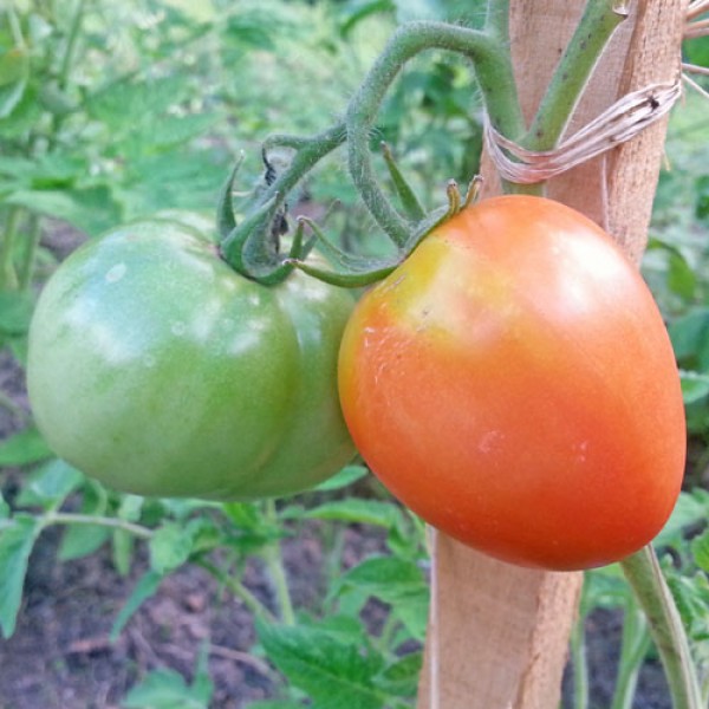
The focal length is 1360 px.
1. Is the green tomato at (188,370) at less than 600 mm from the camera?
Yes
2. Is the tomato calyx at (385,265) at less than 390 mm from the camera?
Yes
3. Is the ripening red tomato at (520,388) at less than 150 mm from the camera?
No
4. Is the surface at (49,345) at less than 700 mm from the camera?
Yes
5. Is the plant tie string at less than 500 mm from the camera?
Yes
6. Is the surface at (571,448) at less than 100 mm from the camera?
No
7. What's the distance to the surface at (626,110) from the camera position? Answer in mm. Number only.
270
